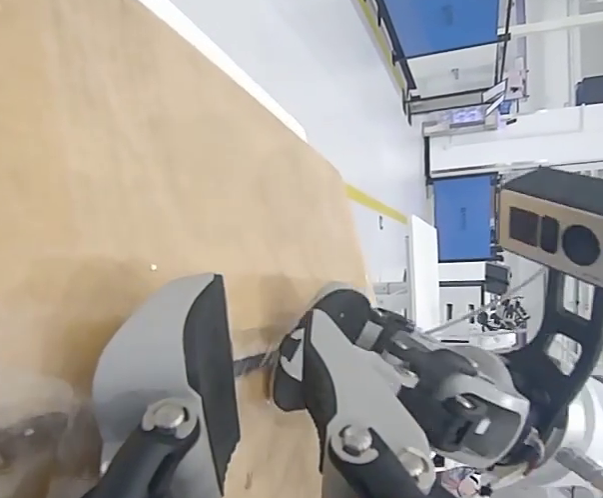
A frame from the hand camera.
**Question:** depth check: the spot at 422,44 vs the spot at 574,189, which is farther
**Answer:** spot at 422,44

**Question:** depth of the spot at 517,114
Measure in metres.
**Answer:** 7.06

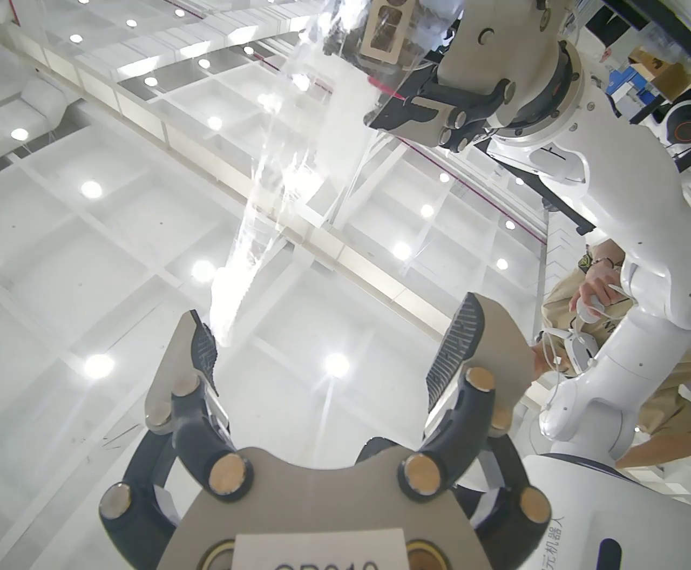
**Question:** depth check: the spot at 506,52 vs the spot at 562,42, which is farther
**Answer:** spot at 562,42

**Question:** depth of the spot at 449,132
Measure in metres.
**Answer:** 0.16

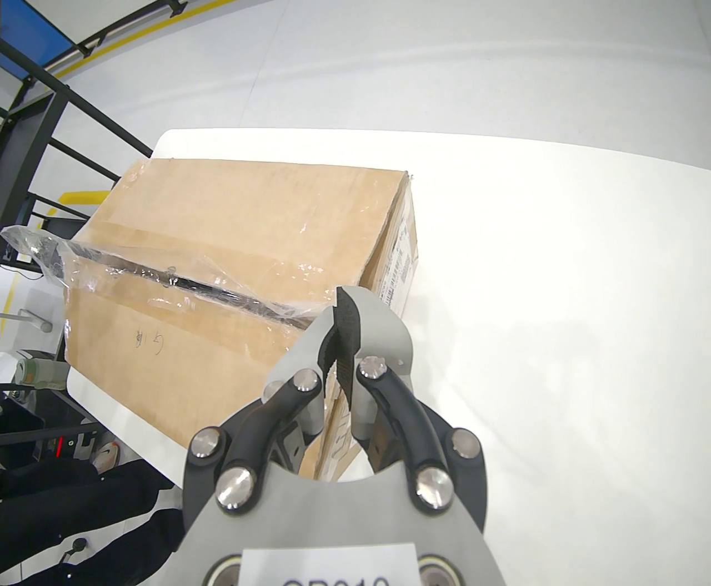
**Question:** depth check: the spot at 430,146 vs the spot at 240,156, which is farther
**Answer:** spot at 240,156

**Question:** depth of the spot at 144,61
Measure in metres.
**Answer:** 1.90

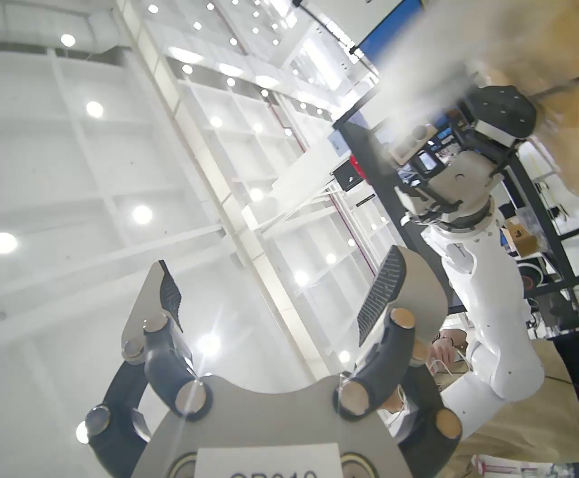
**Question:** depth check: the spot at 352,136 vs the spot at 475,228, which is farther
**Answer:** spot at 352,136

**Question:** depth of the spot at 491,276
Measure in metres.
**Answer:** 0.31

